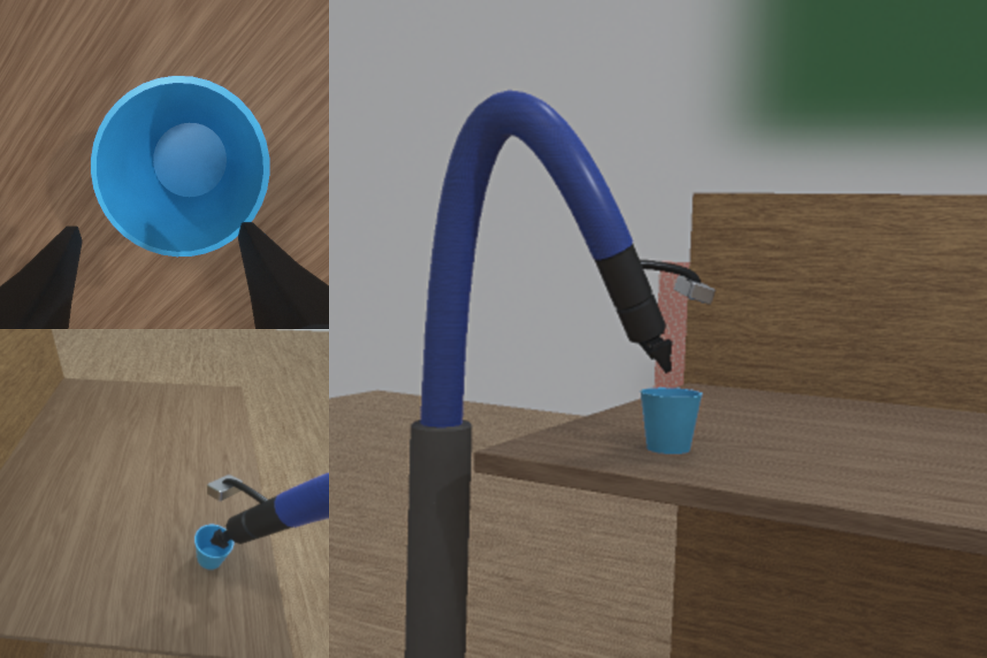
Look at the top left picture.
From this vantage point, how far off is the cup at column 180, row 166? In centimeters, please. The depth is 22.1 cm.
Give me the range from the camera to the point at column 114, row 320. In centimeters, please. It's roughly 24.8 cm from the lens.
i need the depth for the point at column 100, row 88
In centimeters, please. It's roughly 23.2 cm from the lens.
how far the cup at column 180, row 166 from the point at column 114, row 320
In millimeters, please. I get 164 mm.
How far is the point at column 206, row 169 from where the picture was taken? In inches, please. I'd say 8.6 in.
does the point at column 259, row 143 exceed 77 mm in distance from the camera yes
